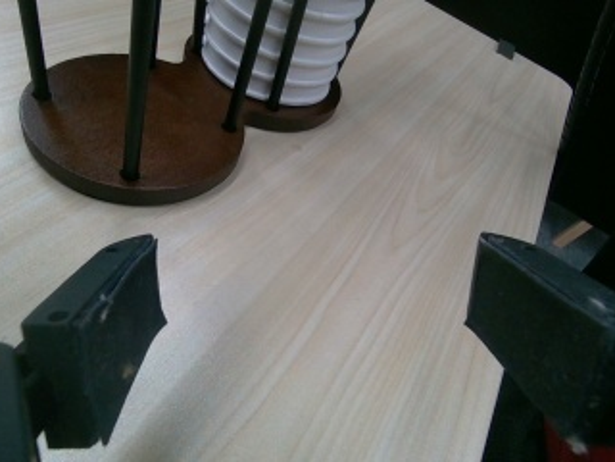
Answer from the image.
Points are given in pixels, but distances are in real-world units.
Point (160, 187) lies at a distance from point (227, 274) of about 0.049 m.
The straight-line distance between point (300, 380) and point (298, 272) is 0.050 m.
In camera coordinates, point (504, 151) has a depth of 0.345 m.
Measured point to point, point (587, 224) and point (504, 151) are 1.325 m apart.
